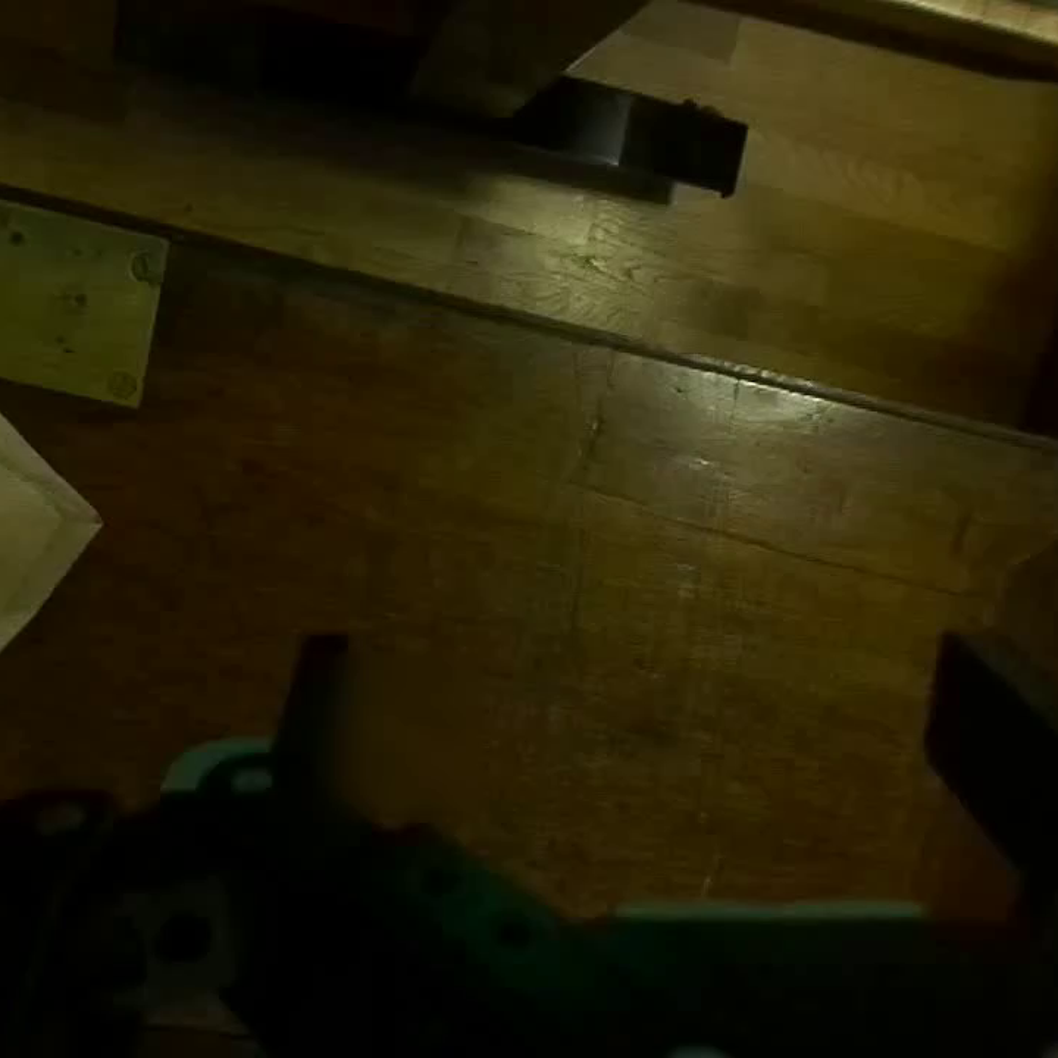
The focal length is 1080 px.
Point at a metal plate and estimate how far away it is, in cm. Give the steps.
Pixel: (47, 296)
Edges: (29, 382), (65, 215)
Size in pixels = sqrt((65 - 29)**2 + (382 - 215)**2) = 171 px
Physical size ~ 6.6 cm
Distance from the camera = focal length * physical size / size in pixels = 1080 * 6.6 / 171 = 41.7 cm
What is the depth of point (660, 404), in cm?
46.6
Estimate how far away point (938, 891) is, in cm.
53.6
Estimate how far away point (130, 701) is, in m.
0.451
